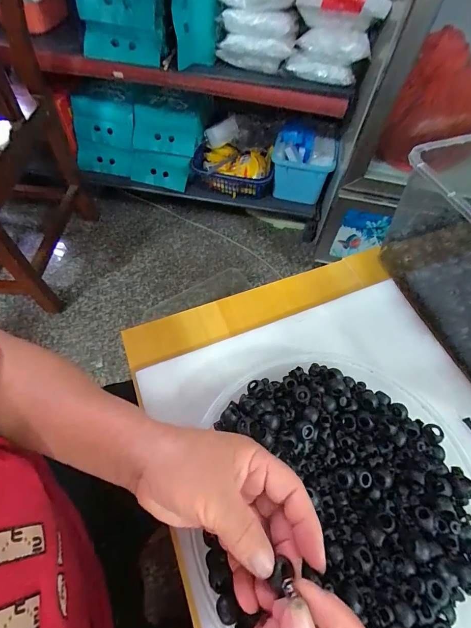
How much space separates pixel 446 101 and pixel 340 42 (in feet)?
1.18

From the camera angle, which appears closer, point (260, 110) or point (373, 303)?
point (373, 303)

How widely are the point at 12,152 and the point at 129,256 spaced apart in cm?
55.9

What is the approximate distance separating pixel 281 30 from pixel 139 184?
0.66m

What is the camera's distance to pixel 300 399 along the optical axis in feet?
0.94

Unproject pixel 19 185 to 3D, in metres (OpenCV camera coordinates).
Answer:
(-0.838, -0.498, 1.209)

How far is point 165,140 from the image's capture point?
1122mm

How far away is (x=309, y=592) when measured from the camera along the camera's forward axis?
170mm

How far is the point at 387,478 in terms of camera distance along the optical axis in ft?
0.88

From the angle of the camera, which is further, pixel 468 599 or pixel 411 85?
pixel 411 85

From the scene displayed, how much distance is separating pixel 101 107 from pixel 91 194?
12.50 inches

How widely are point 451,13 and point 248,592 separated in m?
1.60

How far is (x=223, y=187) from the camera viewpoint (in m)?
1.11

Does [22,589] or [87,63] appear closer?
[22,589]

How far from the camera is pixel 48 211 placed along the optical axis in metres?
1.28

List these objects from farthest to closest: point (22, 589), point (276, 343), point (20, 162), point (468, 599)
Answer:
point (20, 162)
point (276, 343)
point (468, 599)
point (22, 589)

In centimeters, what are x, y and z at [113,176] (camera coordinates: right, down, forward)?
(-46.7, -52.6, 120.4)

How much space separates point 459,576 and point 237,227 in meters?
1.19

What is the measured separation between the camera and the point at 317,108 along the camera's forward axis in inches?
37.25

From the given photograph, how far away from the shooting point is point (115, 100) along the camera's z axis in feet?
3.69

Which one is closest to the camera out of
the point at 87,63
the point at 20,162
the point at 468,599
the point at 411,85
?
the point at 468,599

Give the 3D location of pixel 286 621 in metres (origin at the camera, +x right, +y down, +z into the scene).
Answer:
(0.025, 0.151, 0.163)

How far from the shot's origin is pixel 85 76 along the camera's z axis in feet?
3.51
